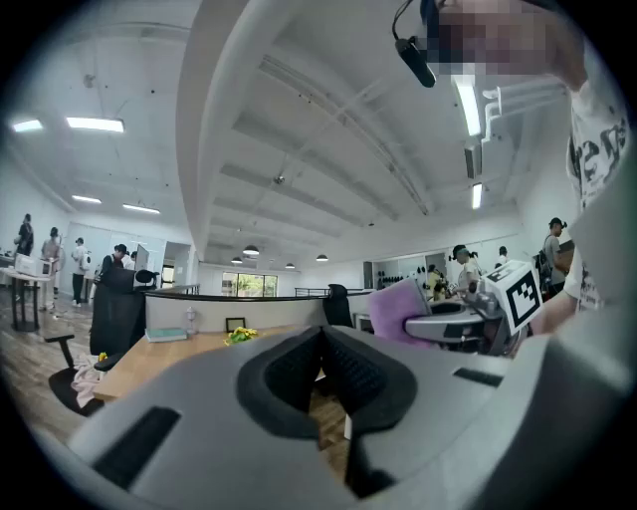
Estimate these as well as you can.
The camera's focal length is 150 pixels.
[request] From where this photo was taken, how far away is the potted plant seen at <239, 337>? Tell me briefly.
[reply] That's 2.0 feet.
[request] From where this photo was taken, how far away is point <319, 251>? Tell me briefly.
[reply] That's 22.5 feet.
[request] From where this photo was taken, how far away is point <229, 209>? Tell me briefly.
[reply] That's 14.0 feet.
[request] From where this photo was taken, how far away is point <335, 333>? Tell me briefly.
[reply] That's 0.3 feet.
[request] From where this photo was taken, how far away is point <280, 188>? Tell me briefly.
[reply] That's 12.3 feet.
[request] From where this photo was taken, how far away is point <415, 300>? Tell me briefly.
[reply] That's 0.6 feet.
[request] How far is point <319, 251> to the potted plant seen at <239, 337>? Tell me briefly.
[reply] I'd say 20.6 feet.
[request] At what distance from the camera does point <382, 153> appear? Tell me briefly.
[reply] 7.7 feet or so.
